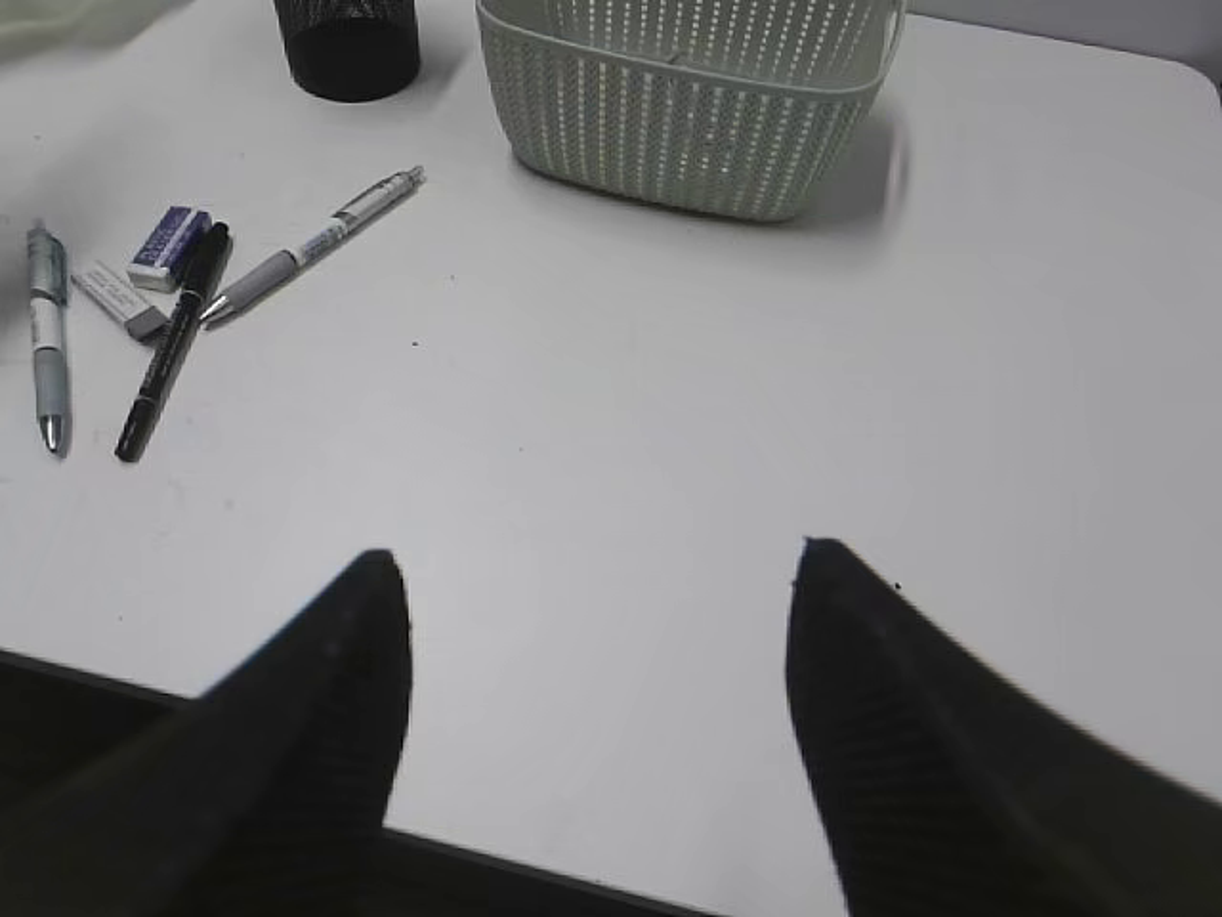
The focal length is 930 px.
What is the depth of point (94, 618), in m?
0.346
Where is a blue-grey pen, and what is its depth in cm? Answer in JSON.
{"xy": [48, 262], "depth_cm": 44.4}
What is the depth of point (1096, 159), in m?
0.545
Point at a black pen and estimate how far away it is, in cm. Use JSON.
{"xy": [214, 247], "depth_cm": 45.4}
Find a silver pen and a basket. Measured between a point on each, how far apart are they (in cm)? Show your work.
Silver pen: pixel (401, 186), depth: about 49.1 cm
Basket: pixel (715, 106), depth: about 43.4 cm
Difference across the image: about 15.9 cm
Depth difference = 49.1 - 43.4 = 5.7 cm
Straight-line distance = sqrt(difference across the image^2 + depth difference^2) = sqrt(15.9^2 + 5.7^2) = 16.9 cm
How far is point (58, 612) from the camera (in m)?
0.347
